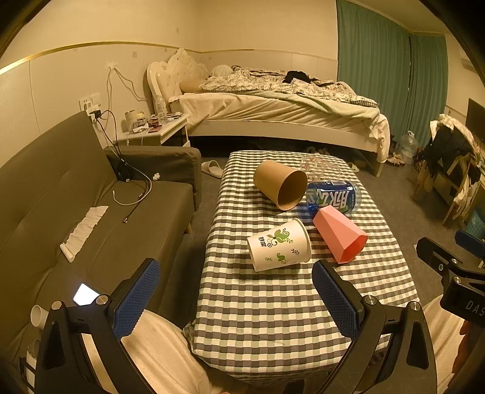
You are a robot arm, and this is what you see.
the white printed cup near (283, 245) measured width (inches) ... 2
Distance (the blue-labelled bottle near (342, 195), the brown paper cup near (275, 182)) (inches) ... 5
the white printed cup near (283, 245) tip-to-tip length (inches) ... 3
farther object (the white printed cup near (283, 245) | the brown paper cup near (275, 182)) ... brown paper cup
